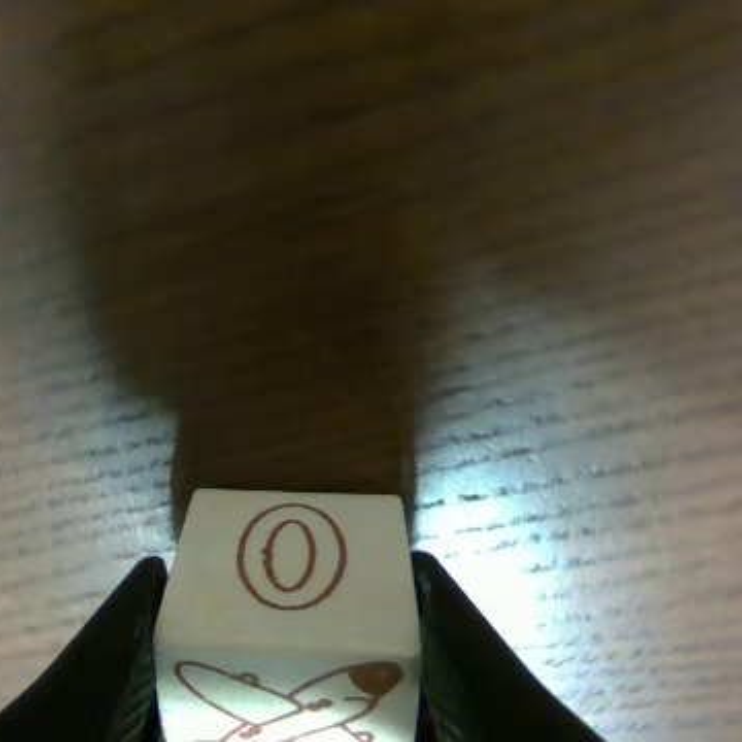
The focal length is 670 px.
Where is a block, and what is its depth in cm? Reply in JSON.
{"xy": [289, 619], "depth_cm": 7.8}
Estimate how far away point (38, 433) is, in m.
0.100
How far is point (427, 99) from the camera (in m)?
0.077
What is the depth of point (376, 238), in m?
0.084
